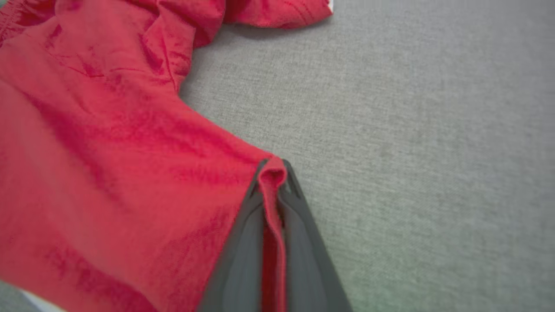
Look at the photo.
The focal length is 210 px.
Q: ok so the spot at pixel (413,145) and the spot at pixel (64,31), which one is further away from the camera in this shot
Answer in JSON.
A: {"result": "spot at pixel (64,31)"}
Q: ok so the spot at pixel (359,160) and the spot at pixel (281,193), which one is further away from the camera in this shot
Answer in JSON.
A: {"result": "spot at pixel (359,160)"}
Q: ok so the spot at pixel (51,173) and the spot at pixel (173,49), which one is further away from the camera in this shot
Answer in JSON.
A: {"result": "spot at pixel (173,49)"}
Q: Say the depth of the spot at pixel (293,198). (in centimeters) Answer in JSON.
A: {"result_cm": 8.1}
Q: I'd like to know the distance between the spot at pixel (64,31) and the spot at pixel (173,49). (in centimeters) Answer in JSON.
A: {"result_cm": 8.4}
